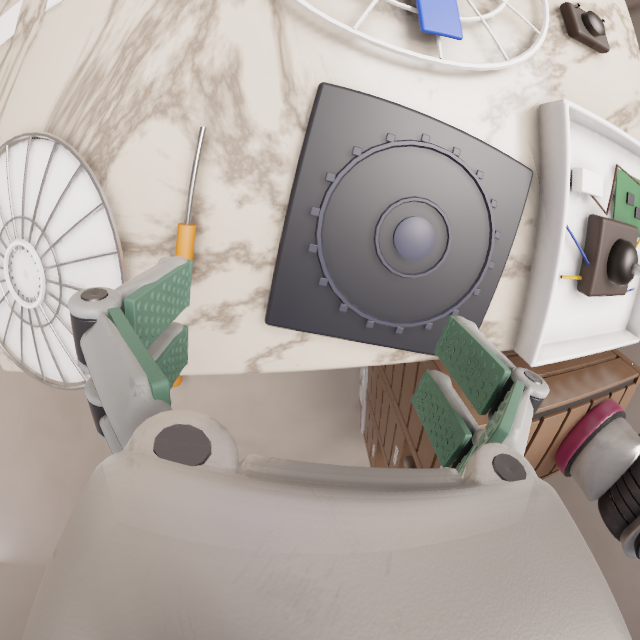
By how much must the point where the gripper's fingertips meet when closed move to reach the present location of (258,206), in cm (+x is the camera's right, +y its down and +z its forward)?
(-6.6, -13.3, 17.8)

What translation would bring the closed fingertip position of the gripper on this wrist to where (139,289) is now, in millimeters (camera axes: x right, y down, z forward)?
(-51, -18, -53)

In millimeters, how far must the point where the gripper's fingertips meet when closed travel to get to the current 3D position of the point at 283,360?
271

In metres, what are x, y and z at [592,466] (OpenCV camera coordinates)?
(0.478, 0.257, 0.320)

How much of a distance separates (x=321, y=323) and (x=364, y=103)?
0.257 m

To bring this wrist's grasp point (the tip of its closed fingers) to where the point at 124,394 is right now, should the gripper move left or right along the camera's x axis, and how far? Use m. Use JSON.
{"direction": "left", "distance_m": 0.034}

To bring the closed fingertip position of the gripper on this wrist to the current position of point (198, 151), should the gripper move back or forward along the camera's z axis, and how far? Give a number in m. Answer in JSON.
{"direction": "forward", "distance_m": 0.134}

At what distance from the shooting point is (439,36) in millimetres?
206

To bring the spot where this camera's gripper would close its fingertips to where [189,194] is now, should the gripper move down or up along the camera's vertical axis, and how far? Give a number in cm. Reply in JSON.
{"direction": "up", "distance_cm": 14.4}

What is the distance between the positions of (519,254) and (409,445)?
477 millimetres

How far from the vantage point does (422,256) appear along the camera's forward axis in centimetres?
32.2

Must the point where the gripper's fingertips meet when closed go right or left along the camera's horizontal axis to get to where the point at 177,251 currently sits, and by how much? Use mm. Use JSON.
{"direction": "left", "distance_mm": 157}

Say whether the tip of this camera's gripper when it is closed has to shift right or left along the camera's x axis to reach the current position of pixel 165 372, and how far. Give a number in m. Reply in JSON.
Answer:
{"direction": "left", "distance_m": 0.056}

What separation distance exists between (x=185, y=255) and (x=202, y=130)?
5.51 inches

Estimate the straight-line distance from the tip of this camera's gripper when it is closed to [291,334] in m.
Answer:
0.250

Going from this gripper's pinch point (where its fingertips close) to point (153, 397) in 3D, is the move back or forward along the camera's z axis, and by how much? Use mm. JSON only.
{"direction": "back", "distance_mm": 83}

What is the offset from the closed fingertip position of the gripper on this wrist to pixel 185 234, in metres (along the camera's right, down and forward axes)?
(-0.144, -0.102, 0.164)

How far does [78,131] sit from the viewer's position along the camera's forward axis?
237 millimetres

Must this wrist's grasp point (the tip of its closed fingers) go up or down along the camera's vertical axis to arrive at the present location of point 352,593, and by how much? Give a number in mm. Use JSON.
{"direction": "down", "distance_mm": 19}

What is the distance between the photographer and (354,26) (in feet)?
0.669
